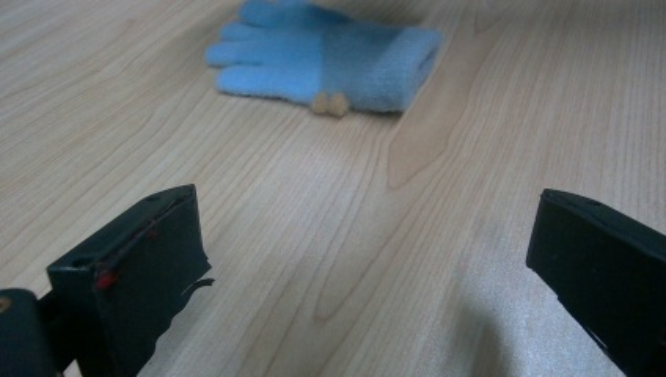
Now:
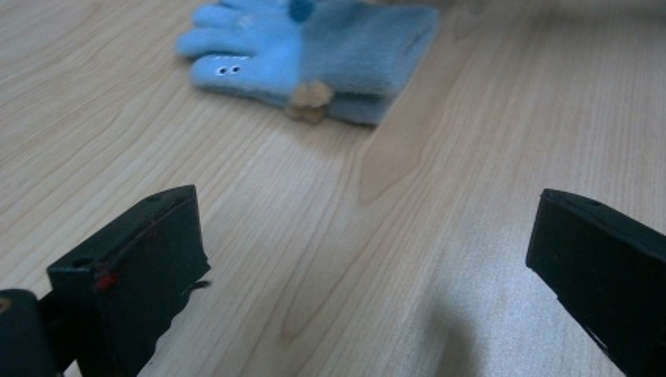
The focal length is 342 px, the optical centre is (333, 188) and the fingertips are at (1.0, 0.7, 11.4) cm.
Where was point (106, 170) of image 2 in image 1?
[140, 166]
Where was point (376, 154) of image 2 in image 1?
[402, 141]
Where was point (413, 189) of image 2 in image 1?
[442, 173]
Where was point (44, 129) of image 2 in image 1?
[84, 132]
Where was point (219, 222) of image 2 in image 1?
[248, 211]
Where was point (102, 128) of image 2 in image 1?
[137, 128]
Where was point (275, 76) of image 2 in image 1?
[297, 84]
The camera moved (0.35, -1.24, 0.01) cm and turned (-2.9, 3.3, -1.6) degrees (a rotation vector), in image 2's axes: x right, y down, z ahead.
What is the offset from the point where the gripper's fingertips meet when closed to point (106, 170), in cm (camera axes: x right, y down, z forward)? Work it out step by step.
Same point in image 1: (140, 166)
Lens distortion: small
With the camera's turn undone = (140, 166) rotated by (2.9, -3.3, 1.6) degrees = (113, 142)
Parallax in y = 142 - 170 = -28 px
Pixels from centre = 142 - 188 = -46 px
Depth = (focal length · move down - pixels from centre · move ahead) / parallax = (342 · (-1.24) - (-46) · 0.01) / (-28) = (-424.08 - (-0.46)) / (-28) = -423.62 / (-28) = 15.1 cm
Right of the camera = (x - centre x) · depth / focal length = (106 - 333) · 15.1 / 342 = -10.0 cm
Down from the camera = (y - centre y) · depth / focal length = (170 - 188) · 15.1 / 342 = -0.8 cm
From the fingertips = (right, down, depth) - fingertips = (-10.0, -0.8, 15.1) - (1.0, 0.7, 11.4) = (-11.0, -1.5, 3.7) cm
Would the fingertips close on that exact spot? no
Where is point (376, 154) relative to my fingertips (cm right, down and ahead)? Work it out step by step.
Same point in image 1: (402, 141)
Lens distortion: small
With the camera's turn undone = (402, 141) rotated by (2.9, -3.3, 1.6) degrees = (384, 125)
Parallax in y = 125 - 154 = -29 px
Pixels from centre = 125 - 188 = -63 px
Depth = (focal length · move down - pixels from centre · move ahead) / parallax = (342 · (-1.24) - (-63) · 0.01) / (-29) = (-424.08 - (-0.63)) / (-29) = -423.45 / (-29) = 14.6 cm
Right of the camera = (x - centre x) · depth / focal length = (376 - 333) · 14.6 / 342 = 1.8 cm
Down from the camera = (y - centre y) · depth / focal length = (154 - 188) · 14.6 / 342 = -1.5 cm
From the fingertips = (right, down, depth) - fingertips = (1.8, -1.5, 14.6) - (1.0, 0.7, 11.4) = (0.8, -2.2, 3.2) cm
Would the fingertips close on that exact spot? no
